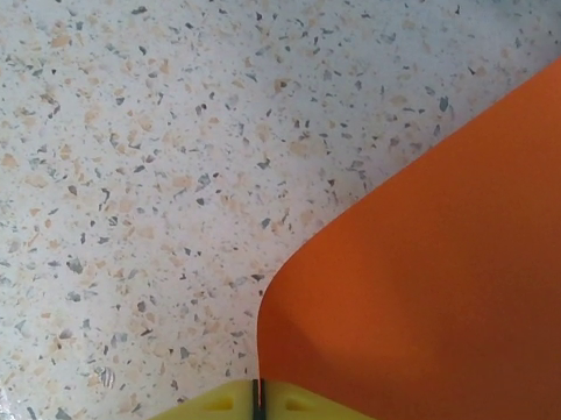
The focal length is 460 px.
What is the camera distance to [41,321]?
0.112 meters

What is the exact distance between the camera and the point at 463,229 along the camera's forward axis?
0.420 ft

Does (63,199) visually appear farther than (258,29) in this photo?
No

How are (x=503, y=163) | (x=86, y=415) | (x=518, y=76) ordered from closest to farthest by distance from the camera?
(x=86, y=415) < (x=503, y=163) < (x=518, y=76)

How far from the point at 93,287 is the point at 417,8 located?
13.2 centimetres

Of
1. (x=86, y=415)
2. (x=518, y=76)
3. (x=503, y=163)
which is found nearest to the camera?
(x=86, y=415)

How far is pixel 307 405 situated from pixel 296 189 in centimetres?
6.8

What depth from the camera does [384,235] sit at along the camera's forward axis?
0.126m

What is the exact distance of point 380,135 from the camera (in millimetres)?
141

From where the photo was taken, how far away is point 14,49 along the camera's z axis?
126 millimetres

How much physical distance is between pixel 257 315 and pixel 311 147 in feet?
0.168

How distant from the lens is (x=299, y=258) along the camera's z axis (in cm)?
12.6

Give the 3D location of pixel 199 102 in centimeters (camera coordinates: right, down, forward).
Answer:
(-2.4, -3.1, 13.3)

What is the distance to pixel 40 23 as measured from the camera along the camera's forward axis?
12.9 cm

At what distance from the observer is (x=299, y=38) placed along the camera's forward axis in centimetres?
14.3

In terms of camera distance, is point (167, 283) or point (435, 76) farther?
point (435, 76)

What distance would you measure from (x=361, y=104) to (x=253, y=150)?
0.122ft

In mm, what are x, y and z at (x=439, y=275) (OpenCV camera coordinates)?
(43, 18, 124)

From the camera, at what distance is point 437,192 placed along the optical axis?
0.428ft

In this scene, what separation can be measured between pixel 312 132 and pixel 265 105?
0.016 m

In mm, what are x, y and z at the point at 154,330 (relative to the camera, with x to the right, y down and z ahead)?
(-33, 32, 117)

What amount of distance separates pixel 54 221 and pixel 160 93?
0.047m

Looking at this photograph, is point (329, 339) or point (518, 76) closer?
point (329, 339)
